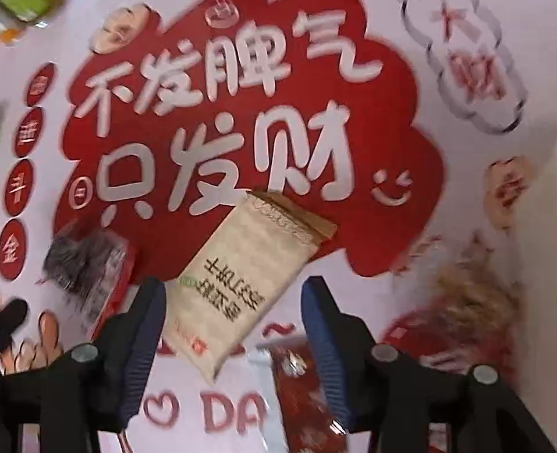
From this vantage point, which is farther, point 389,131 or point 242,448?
point 389,131

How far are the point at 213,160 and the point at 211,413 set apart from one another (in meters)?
0.18

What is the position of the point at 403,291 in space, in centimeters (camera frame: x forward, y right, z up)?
(21.5, 8.0, -4.2)

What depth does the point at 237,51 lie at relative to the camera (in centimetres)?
28.1

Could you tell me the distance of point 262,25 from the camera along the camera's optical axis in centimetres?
28.3

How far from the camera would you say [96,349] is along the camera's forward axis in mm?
76

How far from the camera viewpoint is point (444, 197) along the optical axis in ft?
0.73

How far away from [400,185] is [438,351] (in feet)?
0.37

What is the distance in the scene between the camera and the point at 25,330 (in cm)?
26.1

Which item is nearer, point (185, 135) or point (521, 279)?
point (521, 279)

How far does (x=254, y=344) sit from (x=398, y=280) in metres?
0.10

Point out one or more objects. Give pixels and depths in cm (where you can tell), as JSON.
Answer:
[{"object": "white bin", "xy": [539, 233]}, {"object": "dark packet", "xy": [92, 265], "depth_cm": 25.3}, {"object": "brown packet", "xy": [305, 403], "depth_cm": 19.7}, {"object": "beige packet", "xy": [243, 285], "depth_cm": 22.1}]

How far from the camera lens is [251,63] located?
10.84 inches

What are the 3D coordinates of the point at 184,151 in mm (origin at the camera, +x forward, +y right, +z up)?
(268, -74, 59)

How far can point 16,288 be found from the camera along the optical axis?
272 millimetres

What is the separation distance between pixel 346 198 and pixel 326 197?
0.045 feet

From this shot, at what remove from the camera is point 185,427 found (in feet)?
0.72

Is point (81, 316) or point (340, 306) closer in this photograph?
point (340, 306)
